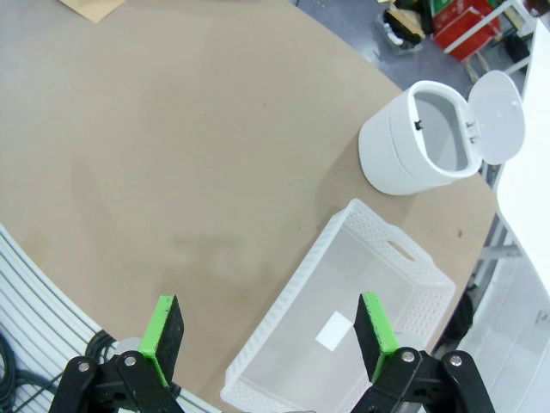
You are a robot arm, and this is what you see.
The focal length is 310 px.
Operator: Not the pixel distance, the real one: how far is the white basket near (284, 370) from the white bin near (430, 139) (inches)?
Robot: Roughly 16.1 inches.
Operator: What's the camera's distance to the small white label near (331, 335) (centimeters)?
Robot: About 42.3 centimeters from the camera.
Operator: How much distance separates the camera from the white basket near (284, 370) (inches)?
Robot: The camera is 15.8 inches from the white basket near (284, 370).
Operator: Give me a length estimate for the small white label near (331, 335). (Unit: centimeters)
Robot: About 5.1 centimeters.
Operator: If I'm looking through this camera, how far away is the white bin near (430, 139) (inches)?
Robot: Roughly 17.3 inches from the viewpoint.
